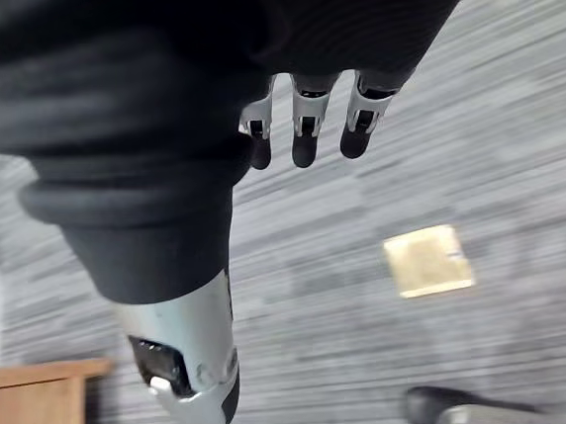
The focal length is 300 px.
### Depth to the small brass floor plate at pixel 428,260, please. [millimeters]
I'd say 530 mm.

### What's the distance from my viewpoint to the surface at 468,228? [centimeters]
The camera is 51.9 cm from the surface at 468,228.

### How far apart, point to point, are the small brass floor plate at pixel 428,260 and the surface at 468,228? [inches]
About 3.2 in.

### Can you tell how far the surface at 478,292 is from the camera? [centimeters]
Depth: 48.6 cm.

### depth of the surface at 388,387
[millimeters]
Depth: 496 mm.

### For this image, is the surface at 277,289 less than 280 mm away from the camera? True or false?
False

